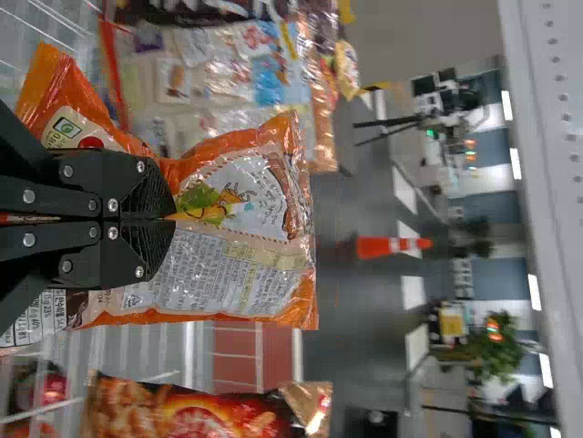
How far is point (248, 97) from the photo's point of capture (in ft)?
1.110

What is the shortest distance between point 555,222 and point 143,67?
1.175ft

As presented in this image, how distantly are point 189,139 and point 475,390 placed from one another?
20.729ft

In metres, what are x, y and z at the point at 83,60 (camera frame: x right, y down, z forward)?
(-0.207, -0.152, 0.346)

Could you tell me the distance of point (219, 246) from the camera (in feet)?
0.610

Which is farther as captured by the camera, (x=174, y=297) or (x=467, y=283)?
(x=467, y=283)

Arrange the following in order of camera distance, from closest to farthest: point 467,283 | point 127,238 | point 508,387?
1. point 127,238
2. point 508,387
3. point 467,283

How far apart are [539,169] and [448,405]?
5.696 metres

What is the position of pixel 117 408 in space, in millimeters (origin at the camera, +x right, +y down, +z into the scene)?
(-143, 154, 286)

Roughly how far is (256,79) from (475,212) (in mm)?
6982

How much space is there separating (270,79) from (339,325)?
2.948 m

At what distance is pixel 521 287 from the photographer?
581.4cm

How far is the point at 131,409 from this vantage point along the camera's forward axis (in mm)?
286

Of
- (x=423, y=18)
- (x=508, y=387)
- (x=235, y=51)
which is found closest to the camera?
(x=235, y=51)

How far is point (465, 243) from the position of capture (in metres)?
6.427

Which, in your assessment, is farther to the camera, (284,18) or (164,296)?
(284,18)

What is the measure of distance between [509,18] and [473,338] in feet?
20.178

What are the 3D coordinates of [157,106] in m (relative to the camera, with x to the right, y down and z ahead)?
(-0.128, -0.102, 0.330)

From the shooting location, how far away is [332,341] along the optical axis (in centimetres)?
292.6

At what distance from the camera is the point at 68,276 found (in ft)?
0.367

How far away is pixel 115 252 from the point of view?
0.128 metres

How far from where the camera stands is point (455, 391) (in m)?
5.206

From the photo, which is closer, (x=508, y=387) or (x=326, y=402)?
(x=326, y=402)
